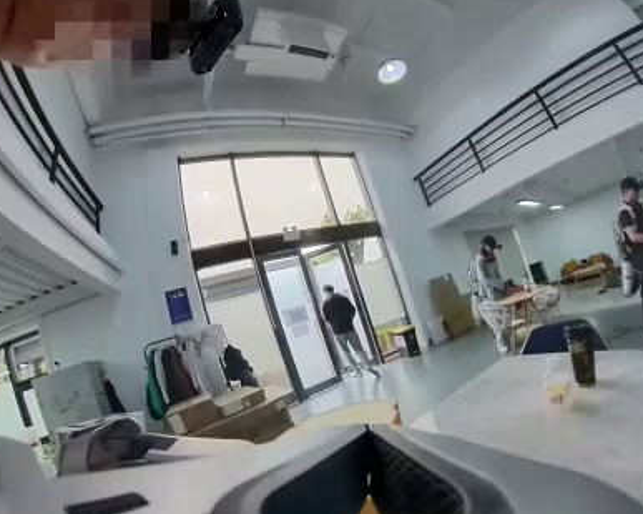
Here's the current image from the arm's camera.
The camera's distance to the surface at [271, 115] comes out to 4.23 m.
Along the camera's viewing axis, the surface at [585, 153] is 2.32 m out.
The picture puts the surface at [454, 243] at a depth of 5.12 m.
